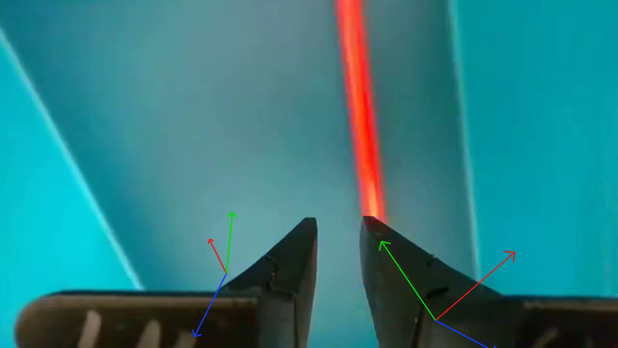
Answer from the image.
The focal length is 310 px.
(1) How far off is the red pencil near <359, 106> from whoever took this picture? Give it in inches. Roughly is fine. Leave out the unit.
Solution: 5
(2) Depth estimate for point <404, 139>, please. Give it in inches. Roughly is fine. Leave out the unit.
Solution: 5
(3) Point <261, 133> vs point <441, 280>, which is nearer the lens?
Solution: point <441, 280>
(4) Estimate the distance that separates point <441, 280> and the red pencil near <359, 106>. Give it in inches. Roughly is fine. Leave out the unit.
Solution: 3
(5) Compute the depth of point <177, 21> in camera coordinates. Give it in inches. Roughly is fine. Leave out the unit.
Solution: 4
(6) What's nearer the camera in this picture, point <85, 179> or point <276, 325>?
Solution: point <276, 325>
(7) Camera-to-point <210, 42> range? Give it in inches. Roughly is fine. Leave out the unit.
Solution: 5
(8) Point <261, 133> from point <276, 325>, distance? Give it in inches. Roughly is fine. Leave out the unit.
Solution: 4
